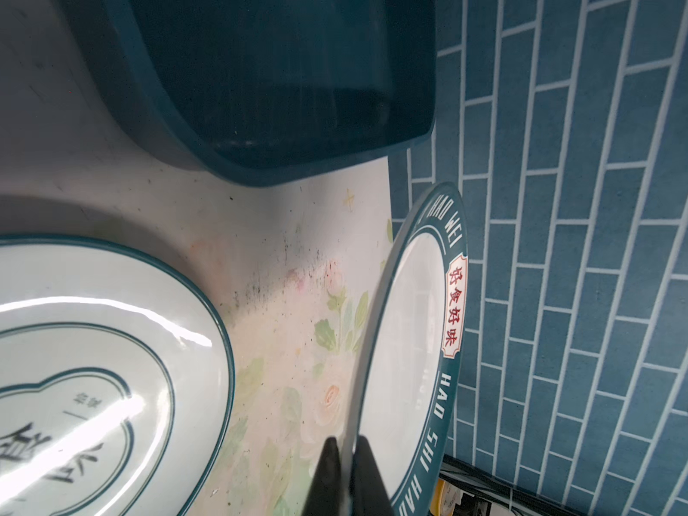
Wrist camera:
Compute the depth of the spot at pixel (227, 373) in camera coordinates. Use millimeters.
201 millimeters
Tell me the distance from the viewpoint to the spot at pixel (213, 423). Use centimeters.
19.9 centimeters
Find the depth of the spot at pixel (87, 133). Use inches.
5.8 inches
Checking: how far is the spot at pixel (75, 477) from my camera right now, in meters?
0.143 meters
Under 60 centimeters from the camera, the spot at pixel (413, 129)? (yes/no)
yes
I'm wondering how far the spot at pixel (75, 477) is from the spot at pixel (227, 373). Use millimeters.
87 millimeters
